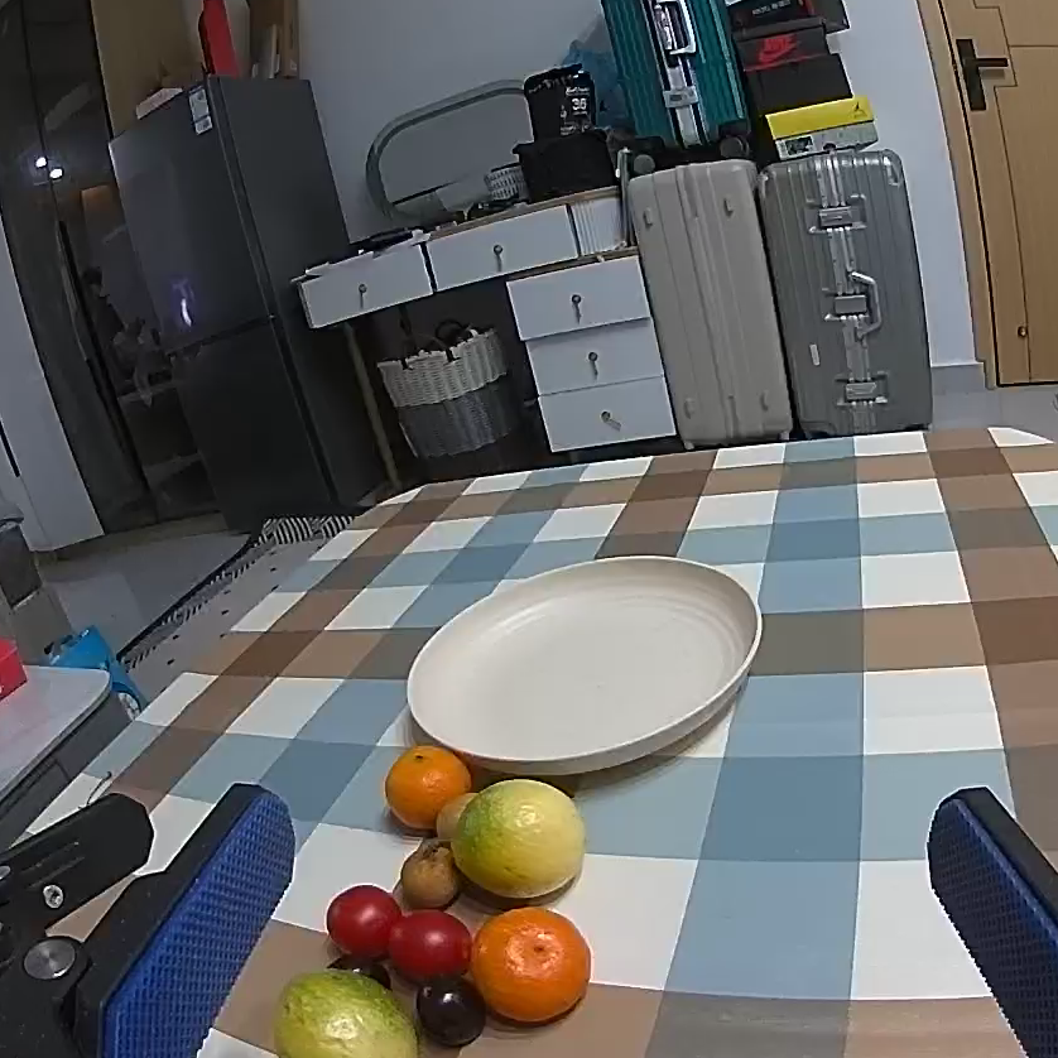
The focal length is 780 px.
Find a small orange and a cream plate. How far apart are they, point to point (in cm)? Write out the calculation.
Small orange: at (528, 962), depth ≈ 25.1 cm
Cream plate: at (591, 665), depth ≈ 46.4 cm
Gap across the image ≈ 8.6 cm
Depth gap = 46.4 − 25.1 = 21.3 cm
Straight-line distance = √(gap across the image² + depth gap²) = √(8.6² + 21.3²) = 23.0 cm
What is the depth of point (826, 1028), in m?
0.23
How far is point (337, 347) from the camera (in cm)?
254.2
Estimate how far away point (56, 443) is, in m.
2.77
